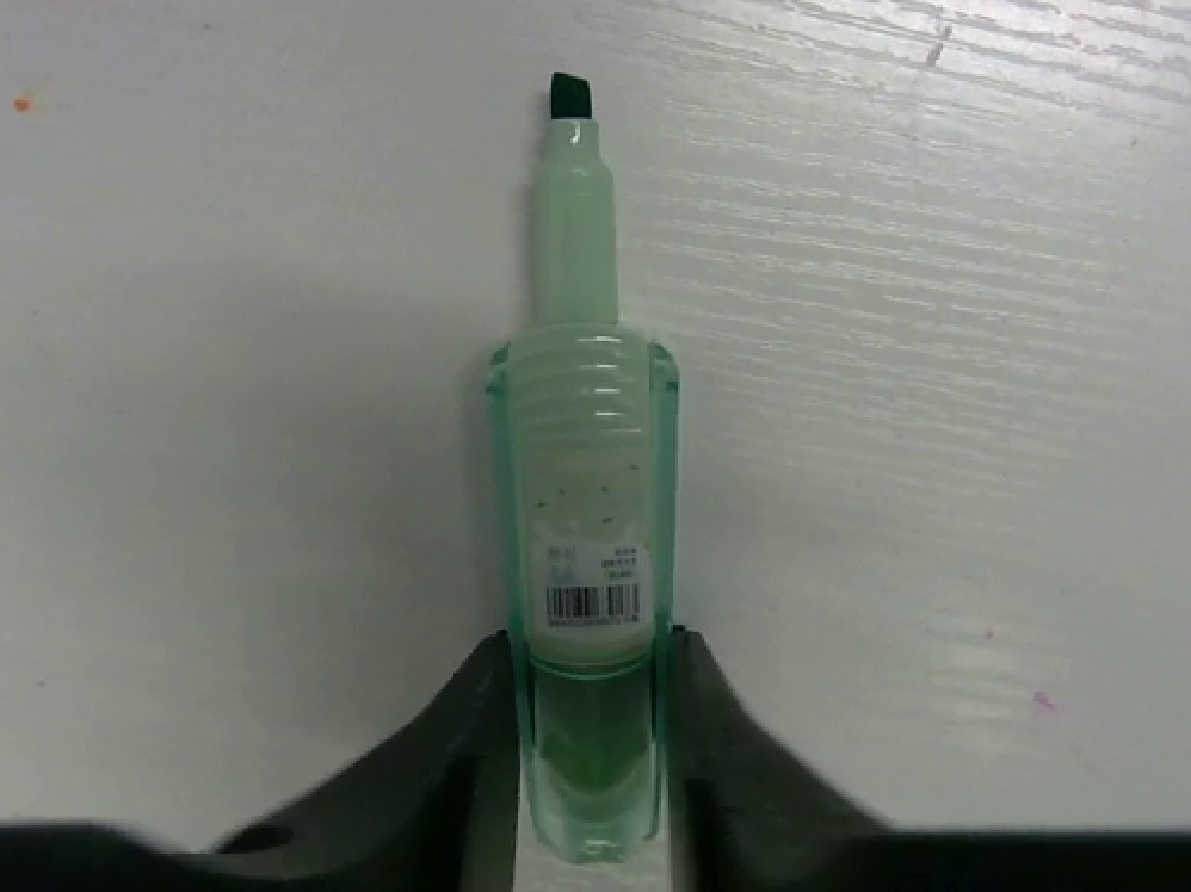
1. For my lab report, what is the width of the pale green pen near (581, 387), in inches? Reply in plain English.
The breadth of the pale green pen near (581, 387) is about 1.0 in.
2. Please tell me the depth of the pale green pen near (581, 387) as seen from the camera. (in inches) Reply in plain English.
From the lens, the pale green pen near (581, 387) is about 4.9 in away.
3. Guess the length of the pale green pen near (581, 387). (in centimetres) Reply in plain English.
The length of the pale green pen near (581, 387) is about 11.2 cm.
